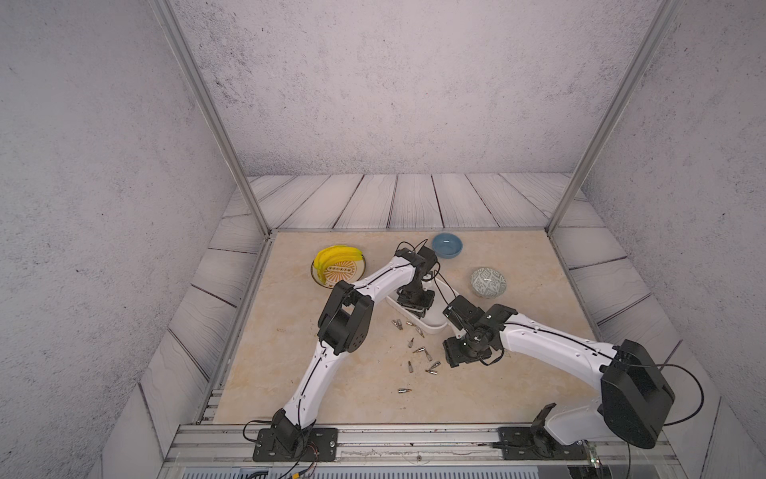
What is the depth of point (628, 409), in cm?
41.4
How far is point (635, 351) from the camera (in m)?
0.450
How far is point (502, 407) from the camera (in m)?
0.807
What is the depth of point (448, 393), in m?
0.828
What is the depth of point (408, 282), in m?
0.749
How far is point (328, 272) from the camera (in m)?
1.094
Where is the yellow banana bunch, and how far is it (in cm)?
(326, 256), 107.5 cm
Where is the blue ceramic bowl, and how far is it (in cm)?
(446, 245), 116.2 cm
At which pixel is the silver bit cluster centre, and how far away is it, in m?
(418, 330), 0.939 m
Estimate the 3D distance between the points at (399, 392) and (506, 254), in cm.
65.3
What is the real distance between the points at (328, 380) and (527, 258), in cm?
85.3
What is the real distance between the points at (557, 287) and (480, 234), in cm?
34.2
